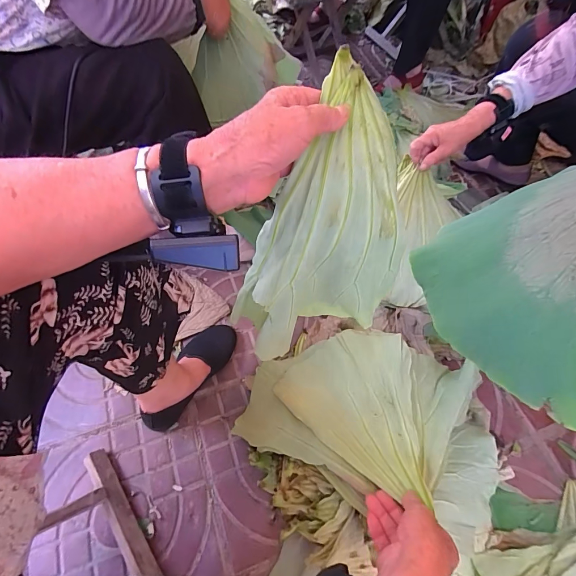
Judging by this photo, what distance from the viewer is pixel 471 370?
24.96 inches

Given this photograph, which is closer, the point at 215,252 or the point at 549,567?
the point at 215,252

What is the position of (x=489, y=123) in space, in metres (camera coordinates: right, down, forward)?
(0.370, -0.301, 0.634)

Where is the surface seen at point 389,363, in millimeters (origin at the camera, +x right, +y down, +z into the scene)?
(179, 133, 612)

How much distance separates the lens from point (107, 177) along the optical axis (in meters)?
0.242

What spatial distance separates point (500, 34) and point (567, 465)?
52.38 inches

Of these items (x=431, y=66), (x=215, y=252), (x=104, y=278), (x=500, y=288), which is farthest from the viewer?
(x=431, y=66)

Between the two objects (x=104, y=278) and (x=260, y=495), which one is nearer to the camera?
(x=104, y=278)

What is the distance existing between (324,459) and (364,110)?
1.398ft

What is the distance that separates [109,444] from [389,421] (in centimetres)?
51.6

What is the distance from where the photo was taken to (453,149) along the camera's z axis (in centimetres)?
66.9

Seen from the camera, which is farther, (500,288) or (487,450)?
(487,450)

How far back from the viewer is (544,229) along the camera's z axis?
389mm

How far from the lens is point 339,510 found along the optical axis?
503 millimetres

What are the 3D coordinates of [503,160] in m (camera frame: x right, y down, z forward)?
(0.589, -0.349, 0.946)

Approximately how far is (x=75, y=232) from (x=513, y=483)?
798 millimetres

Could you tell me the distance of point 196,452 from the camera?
656 mm

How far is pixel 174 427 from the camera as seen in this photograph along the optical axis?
676 mm

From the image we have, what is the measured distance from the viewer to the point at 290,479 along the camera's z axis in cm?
50.0

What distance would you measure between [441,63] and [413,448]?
57.20 inches

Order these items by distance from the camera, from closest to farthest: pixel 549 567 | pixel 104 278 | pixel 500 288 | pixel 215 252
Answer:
1. pixel 215 252
2. pixel 104 278
3. pixel 500 288
4. pixel 549 567

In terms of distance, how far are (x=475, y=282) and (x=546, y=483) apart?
494mm

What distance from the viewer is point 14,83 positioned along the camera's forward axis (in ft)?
1.710
